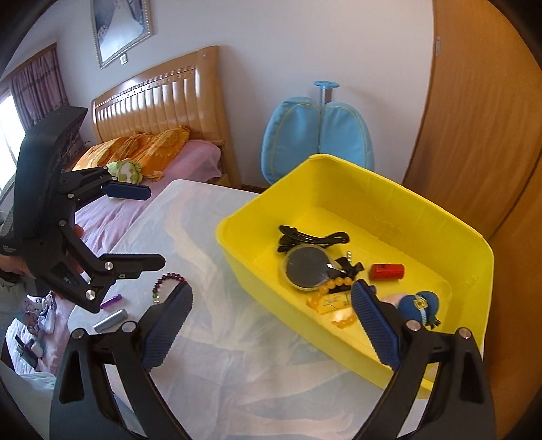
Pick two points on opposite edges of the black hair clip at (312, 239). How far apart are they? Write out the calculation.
Physical size ≈ 11.3 cm
Endpoints: (280, 239), (349, 239)
Size in pixels = 349 - 280 = 69 px
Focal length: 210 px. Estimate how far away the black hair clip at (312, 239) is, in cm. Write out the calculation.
Depth = focal length * physical size / size in pixels = 210 * 11.3 / 69 = 34.4 cm
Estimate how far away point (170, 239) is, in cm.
38.1
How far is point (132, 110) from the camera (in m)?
1.163
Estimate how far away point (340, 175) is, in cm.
32.5
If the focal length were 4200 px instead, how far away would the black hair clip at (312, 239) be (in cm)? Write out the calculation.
Depth = focal length * physical size / size in pixels = 4200 * 11.3 / 69 = 687.8 cm
